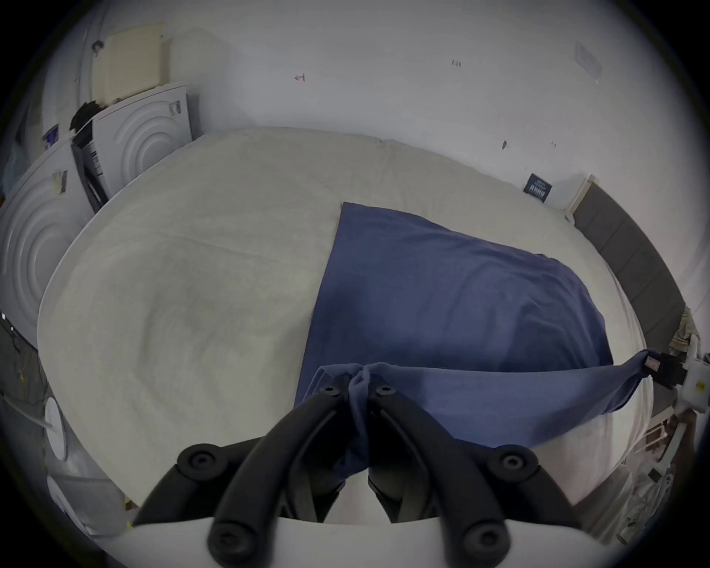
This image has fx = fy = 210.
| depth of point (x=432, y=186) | 48.2 centimeters |
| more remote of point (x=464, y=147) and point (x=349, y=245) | point (x=464, y=147) |
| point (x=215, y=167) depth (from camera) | 41.9 centimeters |
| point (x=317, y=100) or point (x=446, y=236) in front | point (x=446, y=236) |
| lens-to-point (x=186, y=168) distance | 42.1 centimeters |
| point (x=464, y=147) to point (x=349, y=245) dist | 90.9 centimeters |
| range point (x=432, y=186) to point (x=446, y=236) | 21.6 centimeters |
